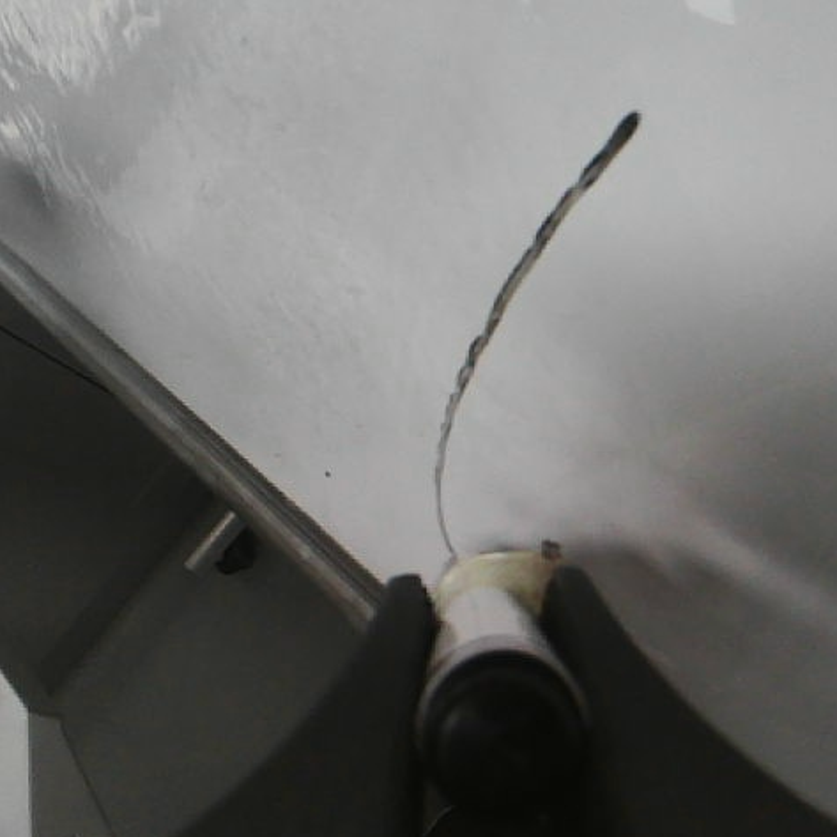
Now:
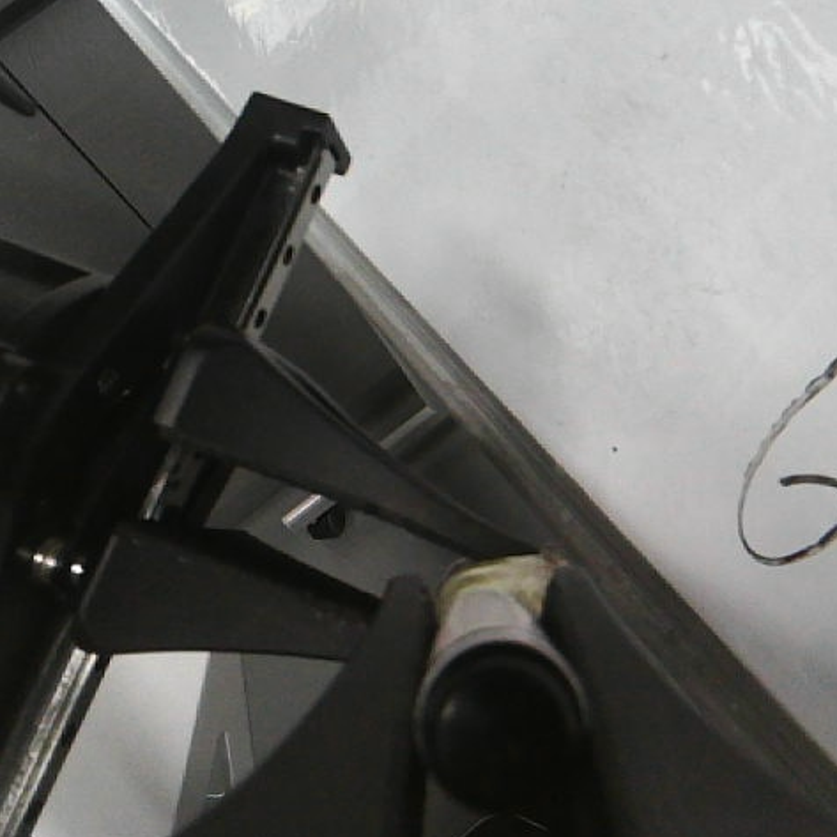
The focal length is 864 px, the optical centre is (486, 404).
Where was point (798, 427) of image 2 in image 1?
[463, 422]
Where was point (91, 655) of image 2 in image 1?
moved
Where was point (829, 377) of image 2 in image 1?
[471, 366]
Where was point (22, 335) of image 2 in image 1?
moved
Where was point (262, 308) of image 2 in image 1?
moved
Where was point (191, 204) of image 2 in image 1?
moved
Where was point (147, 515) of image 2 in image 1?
moved
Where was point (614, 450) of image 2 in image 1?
[328, 475]
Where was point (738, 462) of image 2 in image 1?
[426, 469]
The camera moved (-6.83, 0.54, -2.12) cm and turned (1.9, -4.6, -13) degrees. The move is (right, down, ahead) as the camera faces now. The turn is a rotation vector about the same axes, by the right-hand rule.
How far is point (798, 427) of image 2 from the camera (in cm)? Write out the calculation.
Same point in image 1: (463, 422)
Lens distortion: small
With the camera's turn undone = (463, 422) rotated by (-1.9, 4.6, 13) degrees = (525, 453)
Shift in x = 525 - 798 = -273 px
Pixels from centre = 525 - 486 = 39 px
Depth = (focal length × move right - pixels from centre × move ahead) / shift = (864 × (-6.83) - 39 × (-2.12)) / (-273) = (-5901.12 - (-82.68)) / (-273) = -5818.44 / (-273) = 21.3 cm
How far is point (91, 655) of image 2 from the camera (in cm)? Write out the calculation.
Same point in image 1: it moved, so can't triangulate
Depth ≈ 16.1 cm
